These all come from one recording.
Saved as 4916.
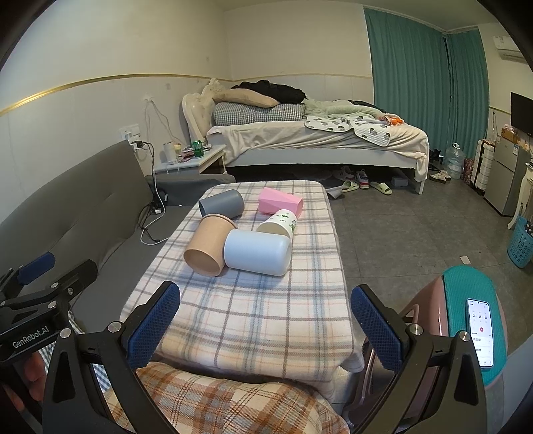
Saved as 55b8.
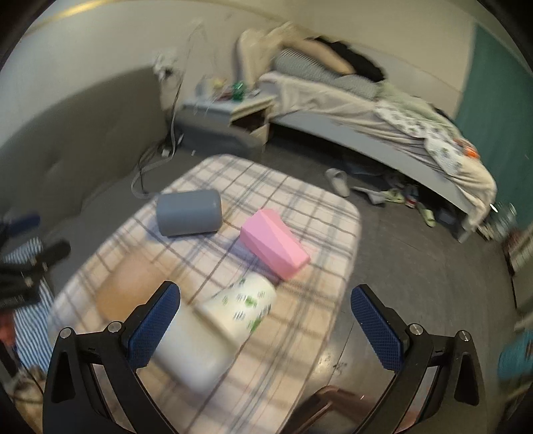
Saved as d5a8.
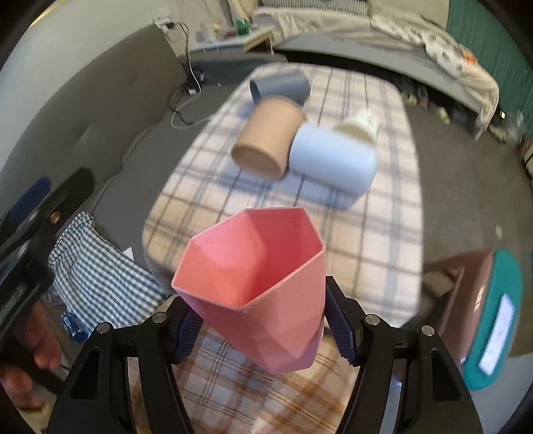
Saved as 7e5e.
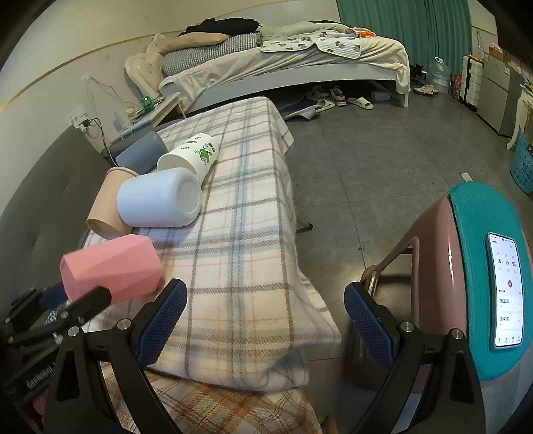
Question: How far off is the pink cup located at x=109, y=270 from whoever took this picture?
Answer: 135 mm, roughly.

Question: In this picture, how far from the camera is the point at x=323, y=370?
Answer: Close to 496 mm.

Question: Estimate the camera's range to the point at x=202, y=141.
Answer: Looks like 270 mm.

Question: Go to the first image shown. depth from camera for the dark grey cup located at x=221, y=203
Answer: About 486 mm from the camera.

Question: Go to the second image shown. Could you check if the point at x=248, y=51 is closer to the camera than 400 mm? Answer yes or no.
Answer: No.

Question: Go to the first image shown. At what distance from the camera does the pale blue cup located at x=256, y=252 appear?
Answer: Depth: 326 mm.

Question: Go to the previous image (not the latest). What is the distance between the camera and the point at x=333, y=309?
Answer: Its depth is about 86 mm.

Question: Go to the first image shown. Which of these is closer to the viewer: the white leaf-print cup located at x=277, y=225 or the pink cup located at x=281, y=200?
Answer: The closer one is the white leaf-print cup.

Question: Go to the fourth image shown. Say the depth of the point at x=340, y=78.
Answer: I'd say 1144 mm.

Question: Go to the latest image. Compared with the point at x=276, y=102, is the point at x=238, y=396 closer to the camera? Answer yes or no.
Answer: Yes.

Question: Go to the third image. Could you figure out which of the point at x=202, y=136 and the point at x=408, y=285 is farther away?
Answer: The point at x=202, y=136 is the farther one.

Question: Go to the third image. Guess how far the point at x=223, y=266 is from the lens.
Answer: It's roughly 115 mm from the lens.

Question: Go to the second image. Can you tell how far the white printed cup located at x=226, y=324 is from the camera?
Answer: Close to 185 mm.

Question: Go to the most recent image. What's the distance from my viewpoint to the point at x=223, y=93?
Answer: 1297 mm or so.

